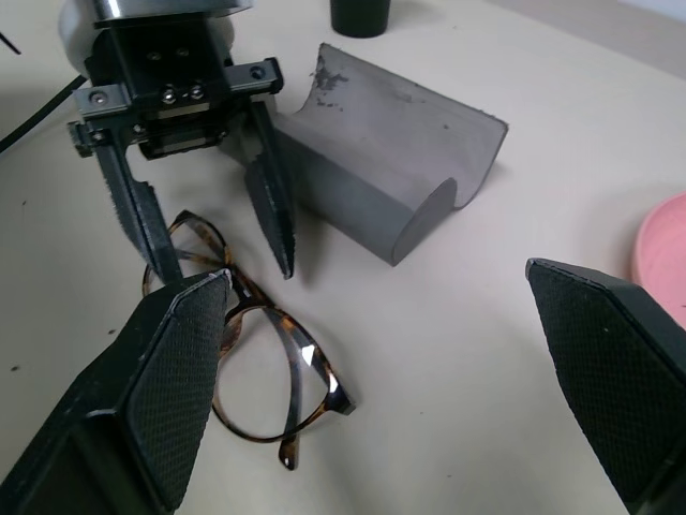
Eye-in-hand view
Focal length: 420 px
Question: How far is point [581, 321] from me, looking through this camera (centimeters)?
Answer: 7.9 centimeters.

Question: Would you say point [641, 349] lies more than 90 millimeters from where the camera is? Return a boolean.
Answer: False

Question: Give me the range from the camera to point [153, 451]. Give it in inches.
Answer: 2.4 inches.

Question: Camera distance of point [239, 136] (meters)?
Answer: 0.204 meters.

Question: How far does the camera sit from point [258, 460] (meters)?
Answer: 0.150 meters.

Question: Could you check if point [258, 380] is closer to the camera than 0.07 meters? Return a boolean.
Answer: False

